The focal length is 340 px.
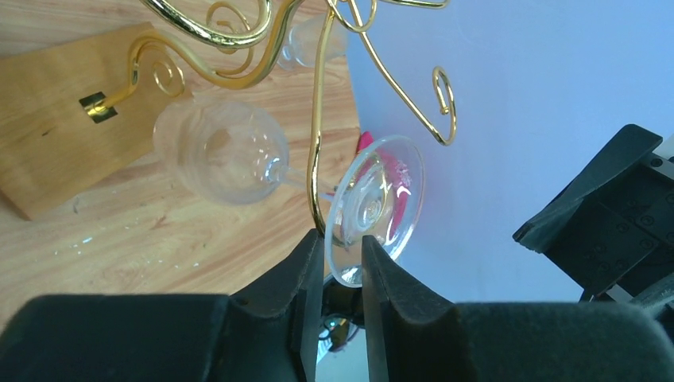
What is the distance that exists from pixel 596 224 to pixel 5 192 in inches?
17.61

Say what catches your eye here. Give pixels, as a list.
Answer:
- wine glass rack [317, 159]

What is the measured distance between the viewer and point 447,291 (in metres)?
0.880

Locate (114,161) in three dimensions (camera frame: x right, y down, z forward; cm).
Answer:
(-23.2, -3.3, 34.5)

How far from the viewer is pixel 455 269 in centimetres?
85.2

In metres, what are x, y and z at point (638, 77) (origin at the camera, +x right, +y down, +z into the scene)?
(0.501, -0.198, 0.574)

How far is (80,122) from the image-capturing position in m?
0.322

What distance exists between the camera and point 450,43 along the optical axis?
2.337 ft

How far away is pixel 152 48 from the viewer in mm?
379

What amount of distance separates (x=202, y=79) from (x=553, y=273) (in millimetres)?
770

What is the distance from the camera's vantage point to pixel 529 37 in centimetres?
63.8

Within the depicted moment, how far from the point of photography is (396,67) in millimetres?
785

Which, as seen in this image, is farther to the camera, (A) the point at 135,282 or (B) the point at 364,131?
(B) the point at 364,131

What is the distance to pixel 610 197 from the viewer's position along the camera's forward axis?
0.224m

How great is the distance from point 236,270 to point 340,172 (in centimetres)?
31.5

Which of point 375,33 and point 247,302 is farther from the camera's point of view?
point 375,33

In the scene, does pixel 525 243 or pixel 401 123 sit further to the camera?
pixel 401 123

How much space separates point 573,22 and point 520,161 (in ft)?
0.857
